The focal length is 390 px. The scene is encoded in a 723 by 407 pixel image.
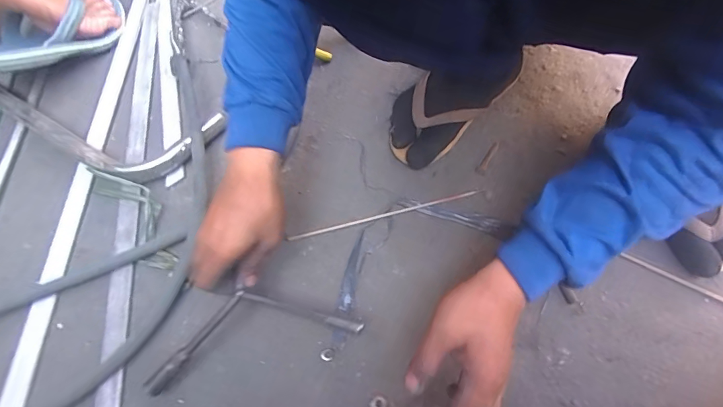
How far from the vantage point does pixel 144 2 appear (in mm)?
668

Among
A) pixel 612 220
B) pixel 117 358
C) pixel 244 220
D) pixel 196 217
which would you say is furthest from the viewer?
pixel 196 217

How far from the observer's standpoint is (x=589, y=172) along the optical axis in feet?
1.000

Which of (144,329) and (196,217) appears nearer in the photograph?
(144,329)

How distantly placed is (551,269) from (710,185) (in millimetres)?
122

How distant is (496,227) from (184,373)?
0.380 meters

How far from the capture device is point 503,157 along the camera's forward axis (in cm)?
51.6

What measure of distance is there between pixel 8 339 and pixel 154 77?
376mm

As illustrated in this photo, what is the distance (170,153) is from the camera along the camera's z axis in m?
0.506

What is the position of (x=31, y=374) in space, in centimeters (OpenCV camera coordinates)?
(-33.3, 17.3, 40.9)

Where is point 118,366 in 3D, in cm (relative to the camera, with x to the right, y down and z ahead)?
(-24.6, 16.7, 40.7)

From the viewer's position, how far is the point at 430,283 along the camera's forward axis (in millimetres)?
441

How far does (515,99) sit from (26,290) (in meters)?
0.654

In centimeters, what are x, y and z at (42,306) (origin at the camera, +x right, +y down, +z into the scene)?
(-34.5, 11.2, 44.1)

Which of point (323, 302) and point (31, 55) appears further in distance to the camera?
point (31, 55)

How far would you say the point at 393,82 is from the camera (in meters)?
0.579

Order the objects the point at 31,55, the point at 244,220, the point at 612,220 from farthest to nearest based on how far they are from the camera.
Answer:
the point at 31,55 > the point at 244,220 > the point at 612,220

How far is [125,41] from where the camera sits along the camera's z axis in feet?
2.068

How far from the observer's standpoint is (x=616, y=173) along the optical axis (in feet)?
0.946

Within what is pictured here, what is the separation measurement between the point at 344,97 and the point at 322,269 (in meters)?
0.258

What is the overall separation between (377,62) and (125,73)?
37.3 cm

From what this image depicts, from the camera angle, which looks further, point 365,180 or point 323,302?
point 365,180

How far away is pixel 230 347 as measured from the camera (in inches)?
16.37
